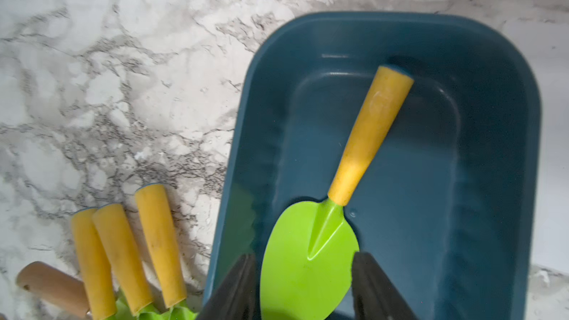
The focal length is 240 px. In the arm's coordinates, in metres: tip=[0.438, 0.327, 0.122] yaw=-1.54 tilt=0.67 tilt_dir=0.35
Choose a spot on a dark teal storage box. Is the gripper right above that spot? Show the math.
Dark teal storage box: pixel (440, 208)
Where the gripper would land: (329, 223)
Offset right in the image ≈ 0.081 m
Offset up in the image ≈ 0.013 m
Image right, in the arm's axes = (cos(yaw), sin(yaw)) = (cos(-1.54), sin(-1.54)) = (0.031, -1.000)
Image up, in the arm's axes = (-sin(yaw), cos(yaw)) = (1.000, 0.031)
Move = offset right × image right + offset up × image up = 0.081 × (0.031, -1.000) + 0.013 × (1.000, 0.031) = (0.016, -0.081) m
Goal = tip + move = (0.438, 0.327) + (0.016, -0.081) = (0.454, 0.246) m
Length of the move = √(0.016² + (-0.081)²) = 0.083 m
Lined up (within 0.02 m)? 0.083 ≥ 0.02, so no
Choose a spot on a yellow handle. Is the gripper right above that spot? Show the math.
Yellow handle: pixel (392, 84)
Where the gripper would land: (329, 223)
Offset right in the image ≈ 0.048 m
Offset up in the image ≈ 0.092 m
Image right, in the arm's axes = (cos(yaw), sin(yaw)) = (cos(-1.54), sin(-1.54)) = (0.031, -1.000)
Image up, in the arm's axes = (-sin(yaw), cos(yaw)) = (1.000, 0.031)
Move = offset right × image right + offset up × image up = 0.048 × (0.031, -1.000) + 0.092 × (1.000, 0.031) = (0.093, -0.045) m
Goal = tip + move = (0.438, 0.327) + (0.093, -0.045) = (0.531, 0.282) m
Length of the move = √(0.093² + (-0.045)²) = 0.103 m
Lined up (within 0.02 m)? 0.103 ≥ 0.02, so no
